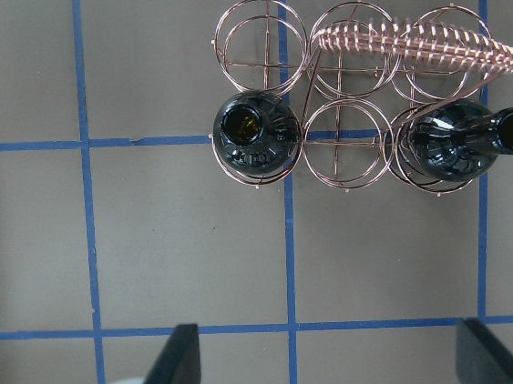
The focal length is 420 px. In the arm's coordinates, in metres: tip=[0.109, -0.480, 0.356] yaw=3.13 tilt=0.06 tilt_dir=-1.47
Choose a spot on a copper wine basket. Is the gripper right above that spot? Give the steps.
Copper wine basket: at (419, 43)
Where the gripper would land: (306, 213)
Gap right in the image ~ 0.045 m
Gap up in the image ~ 0.116 m
Image right, in the arm's axes = (cos(yaw), sin(yaw)) = (cos(3.13), sin(3.13)) = (-1.000, 0.012)
Image up, in the arm's axes = (-sin(yaw), cos(yaw)) = (-0.012, -1.000)
Move = gap right * image right + gap up * image up = 0.045 * (-1.000, 0.012) + 0.116 * (-0.012, -1.000) = (-0.046, -0.115) m
Target = tip + move = (0.109, -0.480) + (-0.046, -0.115) = (0.063, -0.595) m
Distance to move = sqrt((-0.046)**2 + (-0.115)**2) = 0.124 m
Lined up (within 0.02 m)? 0.124 >= 0.02, so no
